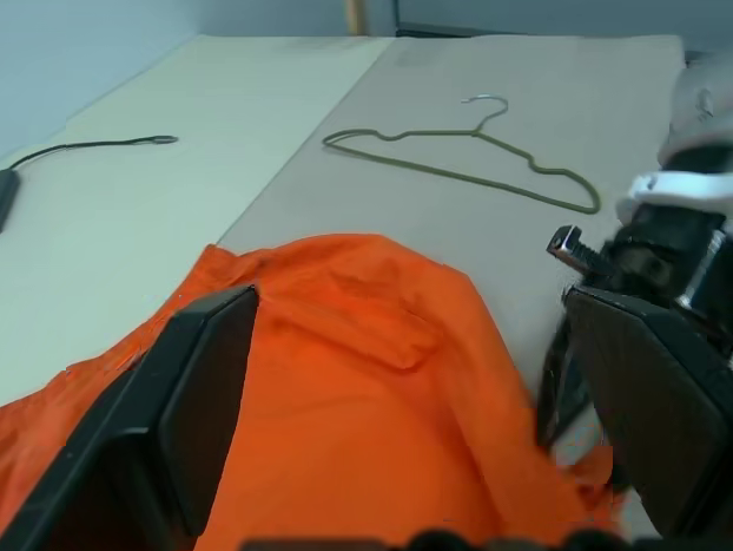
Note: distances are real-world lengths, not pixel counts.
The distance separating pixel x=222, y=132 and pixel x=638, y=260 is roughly forty-nine centimetres.
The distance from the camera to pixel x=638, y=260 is nineteen centimetres.
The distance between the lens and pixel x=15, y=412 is twenty-nine centimetres.
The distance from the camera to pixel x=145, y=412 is six centimetres.
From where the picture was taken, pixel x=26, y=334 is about thirty-five centimetres away.
